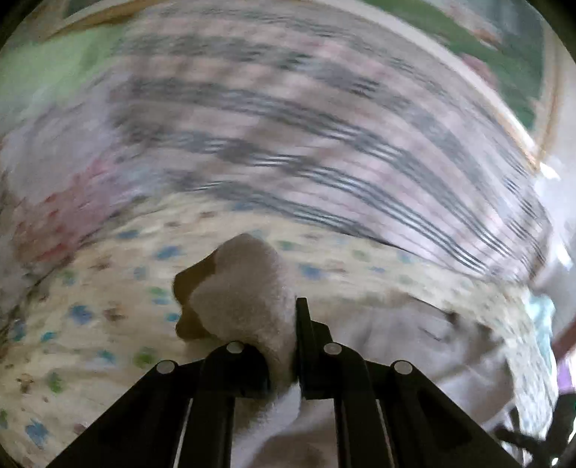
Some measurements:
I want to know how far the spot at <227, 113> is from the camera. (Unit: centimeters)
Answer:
29.2 cm
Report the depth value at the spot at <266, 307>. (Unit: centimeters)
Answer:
9.3 cm
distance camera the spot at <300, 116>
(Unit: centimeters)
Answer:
29.3 cm
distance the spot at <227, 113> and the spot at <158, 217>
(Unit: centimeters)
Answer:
18.3 cm
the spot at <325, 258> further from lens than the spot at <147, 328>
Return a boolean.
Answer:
true
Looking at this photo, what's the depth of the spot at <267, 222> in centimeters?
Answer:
36.0 cm
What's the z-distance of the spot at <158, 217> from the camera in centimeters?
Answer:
30.8 cm
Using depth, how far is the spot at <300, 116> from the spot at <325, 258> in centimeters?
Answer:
21.0 cm
